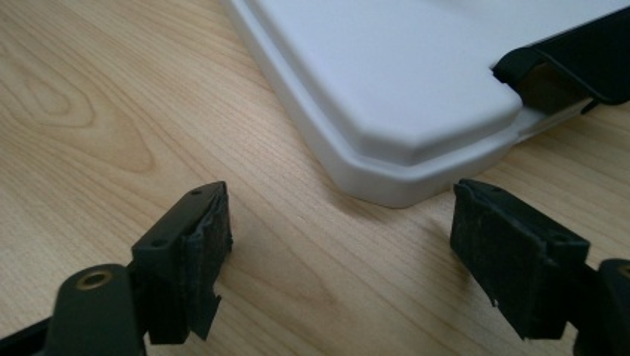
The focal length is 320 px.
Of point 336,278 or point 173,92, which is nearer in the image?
point 336,278

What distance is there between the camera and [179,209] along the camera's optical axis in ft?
0.24

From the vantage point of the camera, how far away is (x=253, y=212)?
11.0cm

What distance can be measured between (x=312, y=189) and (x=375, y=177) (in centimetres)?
2.5

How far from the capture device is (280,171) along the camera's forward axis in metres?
0.12

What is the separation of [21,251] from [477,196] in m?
0.14

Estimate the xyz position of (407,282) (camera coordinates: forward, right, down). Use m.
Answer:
(0.099, 0.029, 0.032)

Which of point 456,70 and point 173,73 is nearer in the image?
point 456,70

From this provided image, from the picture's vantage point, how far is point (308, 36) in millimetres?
113

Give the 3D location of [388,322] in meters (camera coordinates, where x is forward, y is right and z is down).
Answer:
(0.094, 0.022, 0.042)

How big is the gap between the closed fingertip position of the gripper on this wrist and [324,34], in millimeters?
57

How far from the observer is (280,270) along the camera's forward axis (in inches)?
3.96

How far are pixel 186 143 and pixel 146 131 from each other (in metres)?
0.02

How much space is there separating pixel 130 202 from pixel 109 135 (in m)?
0.03

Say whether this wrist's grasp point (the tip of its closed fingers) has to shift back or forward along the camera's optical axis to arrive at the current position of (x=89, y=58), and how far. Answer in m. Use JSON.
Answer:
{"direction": "forward", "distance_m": 0.036}

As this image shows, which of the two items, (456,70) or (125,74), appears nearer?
(456,70)

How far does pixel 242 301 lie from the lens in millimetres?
96

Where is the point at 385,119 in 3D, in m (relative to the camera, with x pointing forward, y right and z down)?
(0.093, 0.020, -0.017)

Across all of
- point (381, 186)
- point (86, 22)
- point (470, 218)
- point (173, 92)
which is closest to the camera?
point (470, 218)

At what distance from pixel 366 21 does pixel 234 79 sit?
61 millimetres

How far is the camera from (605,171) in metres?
0.12

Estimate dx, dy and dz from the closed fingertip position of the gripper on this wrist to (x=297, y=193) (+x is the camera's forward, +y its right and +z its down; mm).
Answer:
(2, -15, -1)

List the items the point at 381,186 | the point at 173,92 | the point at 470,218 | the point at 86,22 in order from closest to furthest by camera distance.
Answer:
the point at 470,218 < the point at 381,186 < the point at 173,92 < the point at 86,22

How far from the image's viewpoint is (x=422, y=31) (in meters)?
0.11

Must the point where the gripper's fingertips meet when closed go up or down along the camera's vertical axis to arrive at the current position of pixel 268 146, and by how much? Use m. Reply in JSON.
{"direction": "up", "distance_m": 0.019}

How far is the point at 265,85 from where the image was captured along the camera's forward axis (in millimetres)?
140
